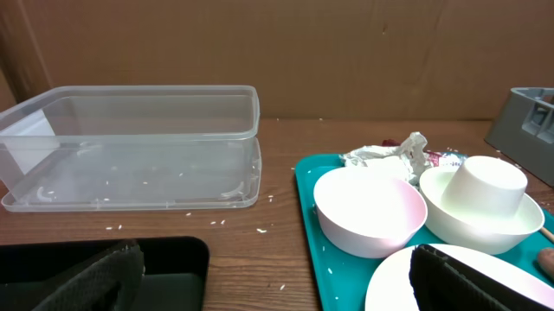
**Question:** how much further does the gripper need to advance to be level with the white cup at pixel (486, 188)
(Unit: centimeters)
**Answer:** About 16.3 cm, forward only.

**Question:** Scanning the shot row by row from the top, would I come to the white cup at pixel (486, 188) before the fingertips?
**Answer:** Yes.

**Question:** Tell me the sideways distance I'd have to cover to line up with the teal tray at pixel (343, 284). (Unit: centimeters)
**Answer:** Roughly 6.3 cm right for the teal tray at pixel (343, 284).

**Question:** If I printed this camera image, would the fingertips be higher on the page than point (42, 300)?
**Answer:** Yes.

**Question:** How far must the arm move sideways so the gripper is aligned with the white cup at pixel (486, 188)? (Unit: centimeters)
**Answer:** 20.6 cm right.

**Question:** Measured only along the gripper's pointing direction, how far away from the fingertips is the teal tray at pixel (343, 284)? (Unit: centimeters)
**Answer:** Approx. 11.5 cm.

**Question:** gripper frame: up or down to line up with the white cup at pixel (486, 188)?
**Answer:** To aim directly at the white cup at pixel (486, 188), the end effector must shift, in its own frame, down.

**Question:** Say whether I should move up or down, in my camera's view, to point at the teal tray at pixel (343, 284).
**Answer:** Down, in the image.

